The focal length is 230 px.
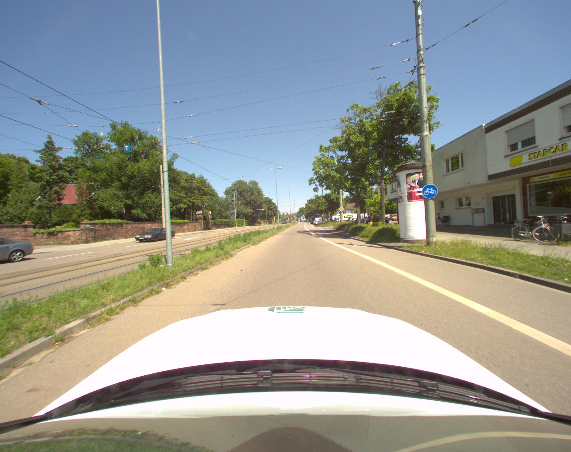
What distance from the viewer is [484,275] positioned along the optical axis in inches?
234

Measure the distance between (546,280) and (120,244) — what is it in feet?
89.9

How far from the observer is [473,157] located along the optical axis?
16.1 metres

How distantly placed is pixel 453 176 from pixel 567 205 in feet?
20.7

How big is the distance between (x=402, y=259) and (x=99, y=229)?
93.2ft

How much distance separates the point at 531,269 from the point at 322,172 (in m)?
19.6

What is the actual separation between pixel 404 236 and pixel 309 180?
630 inches

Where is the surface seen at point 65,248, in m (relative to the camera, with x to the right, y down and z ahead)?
(-18.47, 1.82, 19.04)

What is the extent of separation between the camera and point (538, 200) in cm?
1469

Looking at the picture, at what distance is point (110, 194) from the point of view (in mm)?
34820

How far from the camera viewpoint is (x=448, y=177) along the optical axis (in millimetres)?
18990

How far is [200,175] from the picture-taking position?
5585cm

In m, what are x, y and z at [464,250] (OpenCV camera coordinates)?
(6.35, 0.87, 8.29)

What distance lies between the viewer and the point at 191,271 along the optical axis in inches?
268

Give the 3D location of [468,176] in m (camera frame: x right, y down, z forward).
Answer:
(13.24, -3.56, 16.72)

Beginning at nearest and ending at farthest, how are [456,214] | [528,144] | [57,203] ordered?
1. [528,144]
2. [456,214]
3. [57,203]

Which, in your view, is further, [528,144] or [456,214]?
[456,214]

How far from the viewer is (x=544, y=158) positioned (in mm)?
11524

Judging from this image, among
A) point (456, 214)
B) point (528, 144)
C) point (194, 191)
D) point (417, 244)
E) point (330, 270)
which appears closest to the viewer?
point (330, 270)

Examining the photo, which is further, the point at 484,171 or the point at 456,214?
the point at 456,214

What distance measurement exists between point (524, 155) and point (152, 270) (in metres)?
18.4

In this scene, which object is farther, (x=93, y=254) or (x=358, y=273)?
(x=93, y=254)

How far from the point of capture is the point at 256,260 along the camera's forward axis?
8949 mm
